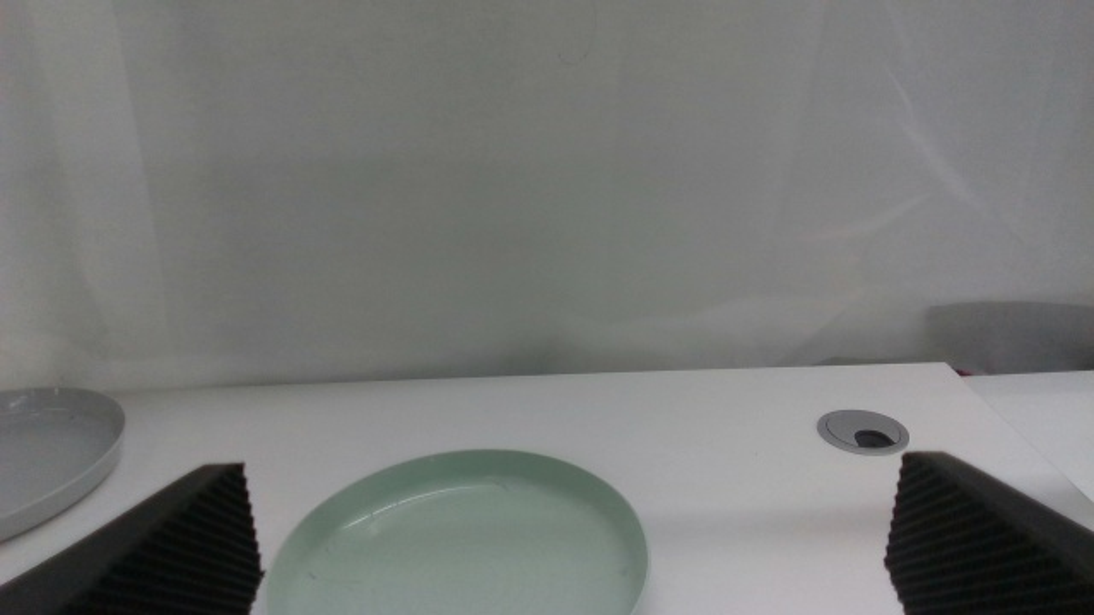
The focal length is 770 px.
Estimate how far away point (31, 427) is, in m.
0.56
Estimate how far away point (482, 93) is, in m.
0.54
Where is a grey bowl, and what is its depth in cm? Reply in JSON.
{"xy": [48, 453], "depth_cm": 52.7}
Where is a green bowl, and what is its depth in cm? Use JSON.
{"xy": [462, 538], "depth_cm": 42.2}
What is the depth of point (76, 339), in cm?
59.4
